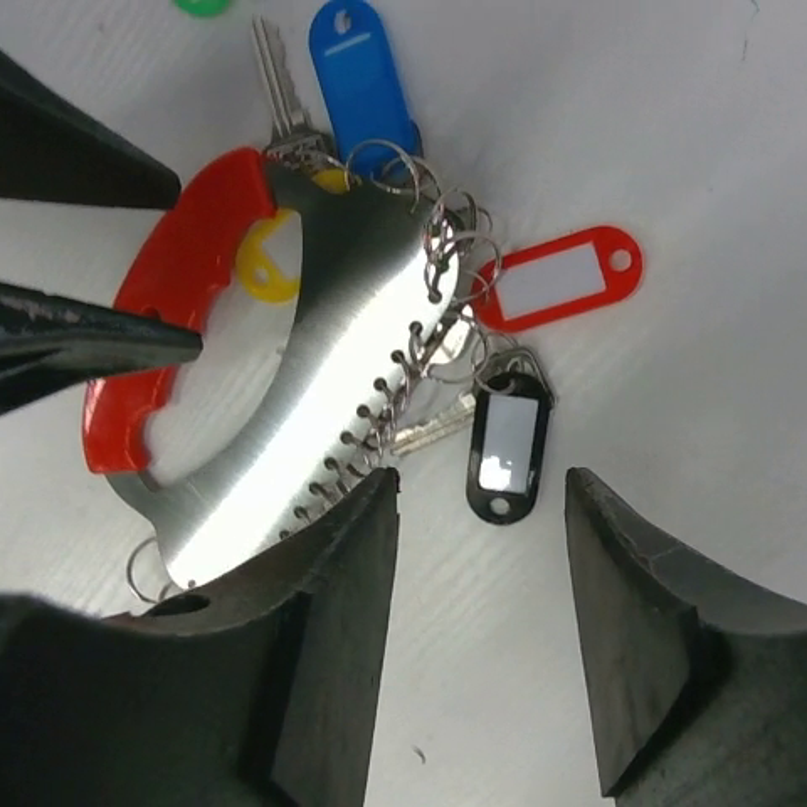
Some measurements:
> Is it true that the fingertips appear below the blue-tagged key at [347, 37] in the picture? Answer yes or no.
Yes.
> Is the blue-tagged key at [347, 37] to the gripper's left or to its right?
I'm going with left.
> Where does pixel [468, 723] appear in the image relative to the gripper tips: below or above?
Pixel [468, 723] appears below the gripper tips in the image.
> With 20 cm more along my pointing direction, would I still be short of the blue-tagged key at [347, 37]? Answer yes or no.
no
